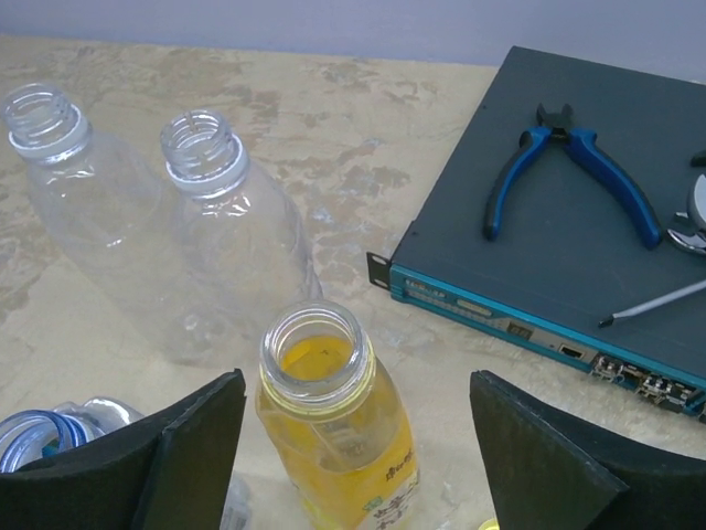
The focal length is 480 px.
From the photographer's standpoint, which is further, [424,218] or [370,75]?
[370,75]

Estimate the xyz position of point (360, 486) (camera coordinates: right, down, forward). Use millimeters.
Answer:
(2, 72, 154)

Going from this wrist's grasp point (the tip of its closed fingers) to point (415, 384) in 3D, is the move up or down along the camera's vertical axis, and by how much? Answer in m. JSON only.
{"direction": "down", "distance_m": 0.046}

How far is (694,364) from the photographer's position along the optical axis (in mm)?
278

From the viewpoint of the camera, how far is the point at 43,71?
1.977 feet

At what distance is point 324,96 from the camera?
0.522 metres

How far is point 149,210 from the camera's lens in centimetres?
24.6

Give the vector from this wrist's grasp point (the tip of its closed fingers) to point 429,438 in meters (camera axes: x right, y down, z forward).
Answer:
(0.049, 0.076, 0.165)

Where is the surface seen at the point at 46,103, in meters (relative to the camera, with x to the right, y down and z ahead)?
(-0.131, -0.069, 0.207)

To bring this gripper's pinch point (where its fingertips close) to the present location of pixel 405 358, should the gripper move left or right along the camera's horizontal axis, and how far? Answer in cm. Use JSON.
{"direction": "right", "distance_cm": 3.7}

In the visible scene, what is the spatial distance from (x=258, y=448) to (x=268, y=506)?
3.6 centimetres

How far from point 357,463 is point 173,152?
13.2cm

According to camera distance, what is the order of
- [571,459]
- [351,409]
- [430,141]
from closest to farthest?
[571,459], [351,409], [430,141]

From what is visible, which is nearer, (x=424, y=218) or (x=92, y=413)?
(x=92, y=413)

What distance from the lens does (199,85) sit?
21.78 inches

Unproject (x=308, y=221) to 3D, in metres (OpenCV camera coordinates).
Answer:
(-0.039, -0.038, 0.425)

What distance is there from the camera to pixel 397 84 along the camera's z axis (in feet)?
1.712

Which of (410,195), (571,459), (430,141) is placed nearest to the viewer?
(571,459)

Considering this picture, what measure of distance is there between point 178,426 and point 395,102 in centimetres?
46.5

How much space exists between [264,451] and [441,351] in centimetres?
14.0

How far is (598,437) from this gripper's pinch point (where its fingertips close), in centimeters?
7.5

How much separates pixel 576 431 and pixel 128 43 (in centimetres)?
70.2

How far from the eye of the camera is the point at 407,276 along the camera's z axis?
13.27 inches

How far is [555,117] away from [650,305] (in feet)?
0.573

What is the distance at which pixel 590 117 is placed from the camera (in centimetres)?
39.9

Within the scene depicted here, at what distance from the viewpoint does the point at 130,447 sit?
82 mm
